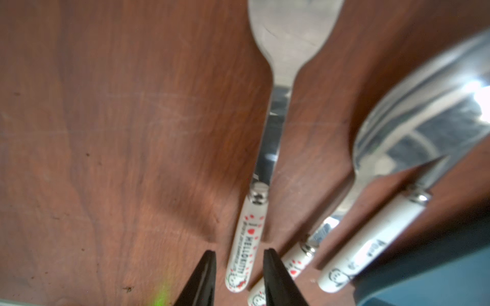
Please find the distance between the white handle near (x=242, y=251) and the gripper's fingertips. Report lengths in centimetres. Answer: 0.8cm
